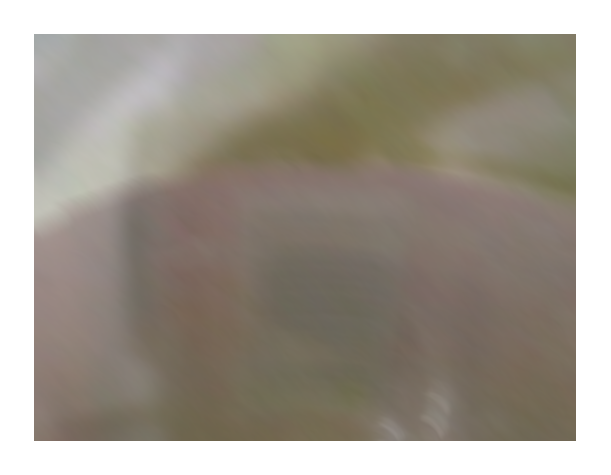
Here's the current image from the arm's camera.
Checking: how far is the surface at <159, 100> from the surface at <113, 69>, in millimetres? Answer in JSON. {"result_mm": 54}
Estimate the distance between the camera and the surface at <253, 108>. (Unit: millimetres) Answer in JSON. {"result_mm": 437}
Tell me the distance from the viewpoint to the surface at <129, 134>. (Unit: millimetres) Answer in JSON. {"result_mm": 461}
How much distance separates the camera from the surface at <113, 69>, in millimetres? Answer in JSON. {"result_mm": 485}
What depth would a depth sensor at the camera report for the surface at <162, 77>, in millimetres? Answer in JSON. {"result_mm": 468}
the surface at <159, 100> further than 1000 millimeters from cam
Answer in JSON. {"result": false}
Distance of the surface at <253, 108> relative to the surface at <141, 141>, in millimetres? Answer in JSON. {"result_mm": 85}
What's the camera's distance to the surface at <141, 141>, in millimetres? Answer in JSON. {"result_mm": 457}
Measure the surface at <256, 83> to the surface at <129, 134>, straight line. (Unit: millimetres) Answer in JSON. {"result_mm": 99}
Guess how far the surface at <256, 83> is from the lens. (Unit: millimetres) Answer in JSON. {"result_mm": 443}
